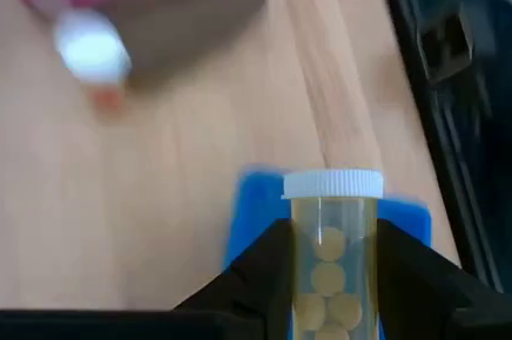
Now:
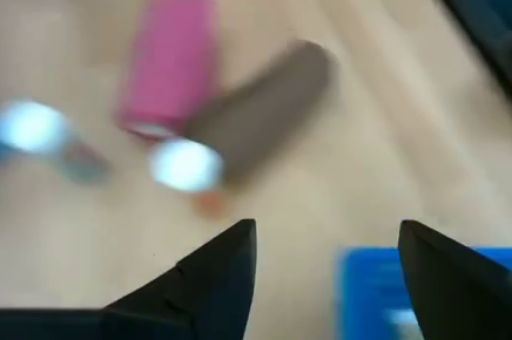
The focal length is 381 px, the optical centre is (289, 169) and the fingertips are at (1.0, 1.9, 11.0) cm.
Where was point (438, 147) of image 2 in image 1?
[344, 102]
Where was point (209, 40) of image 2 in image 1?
out of view
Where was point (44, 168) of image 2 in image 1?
out of view
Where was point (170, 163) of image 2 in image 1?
[74, 45]
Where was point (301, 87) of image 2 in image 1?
[230, 9]
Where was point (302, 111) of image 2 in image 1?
[225, 34]
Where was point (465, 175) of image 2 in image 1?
[360, 132]
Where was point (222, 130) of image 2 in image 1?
[136, 30]
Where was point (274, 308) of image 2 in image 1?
[174, 213]
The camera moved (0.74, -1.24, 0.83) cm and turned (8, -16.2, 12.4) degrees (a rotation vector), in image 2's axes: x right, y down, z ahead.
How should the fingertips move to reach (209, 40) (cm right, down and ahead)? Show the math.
Match in image 1: out of view, so can't triangulate
Depth by eye: about 28.1 cm
Right of the camera = (x - centre x) * depth / focal length = (209 - 289) * 28.1 / 381 = -5.9 cm
Down from the camera = (y - centre y) * depth / focal length = (40 - 169) * 28.1 / 381 = -9.5 cm
From the fingertips = (right, down, depth) - fingertips = (-5.9, -9.5, 28.1) - (1.0, 1.9, 11.0) = (-6.9, -11.4, 17.1) cm
Between the fingers? no
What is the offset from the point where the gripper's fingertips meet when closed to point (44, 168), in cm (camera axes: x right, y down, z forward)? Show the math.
Match in image 1: out of view, so can't triangulate
Depth by eye: about 26.7 cm
Right of the camera: about -17.4 cm
Down from the camera: about -0.1 cm
From the fingertips = (right, down, depth) - fingertips = (-17.4, -0.1, 26.7) - (1.0, 1.9, 11.0) = (-18.4, -2.0, 15.7) cm
Between the fingers? no
